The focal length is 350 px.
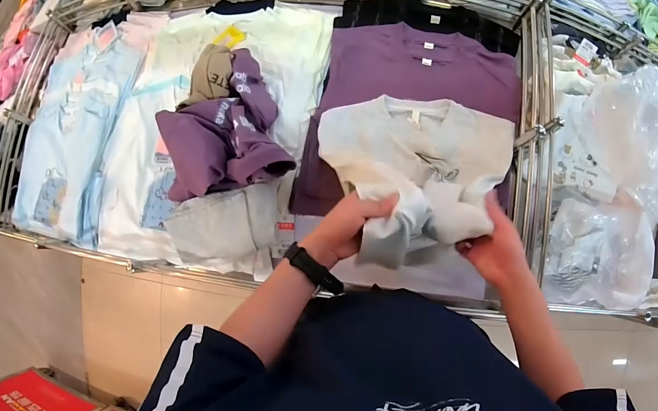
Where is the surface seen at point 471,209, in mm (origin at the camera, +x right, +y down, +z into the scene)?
(203, 4, 467)

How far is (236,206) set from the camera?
2.144ft

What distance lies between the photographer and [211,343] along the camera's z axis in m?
0.361

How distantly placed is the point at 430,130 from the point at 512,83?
0.799 ft

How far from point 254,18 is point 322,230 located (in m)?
0.680

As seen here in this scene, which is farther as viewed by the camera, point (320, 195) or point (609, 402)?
point (320, 195)

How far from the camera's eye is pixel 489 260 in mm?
440

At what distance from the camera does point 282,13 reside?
2.637ft

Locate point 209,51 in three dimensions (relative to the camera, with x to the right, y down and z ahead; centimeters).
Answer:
(-27.1, -33.4, 67.3)

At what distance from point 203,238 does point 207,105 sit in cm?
25.9

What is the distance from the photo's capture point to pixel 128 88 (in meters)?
0.817

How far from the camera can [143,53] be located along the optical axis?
83.7 cm

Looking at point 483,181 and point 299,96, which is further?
point 299,96

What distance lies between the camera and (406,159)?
690 millimetres

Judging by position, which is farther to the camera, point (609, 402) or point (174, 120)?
point (174, 120)

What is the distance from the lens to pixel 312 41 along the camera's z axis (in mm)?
779

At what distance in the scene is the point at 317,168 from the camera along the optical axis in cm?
72.9

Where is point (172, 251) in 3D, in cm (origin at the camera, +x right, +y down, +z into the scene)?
(-35.9, 9.0, 72.7)

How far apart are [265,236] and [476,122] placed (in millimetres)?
491

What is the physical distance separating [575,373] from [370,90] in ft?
2.215

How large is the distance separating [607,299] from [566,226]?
21.4 centimetres

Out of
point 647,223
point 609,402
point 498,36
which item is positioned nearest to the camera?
point 609,402

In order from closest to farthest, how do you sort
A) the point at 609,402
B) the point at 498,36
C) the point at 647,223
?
the point at 609,402 → the point at 647,223 → the point at 498,36
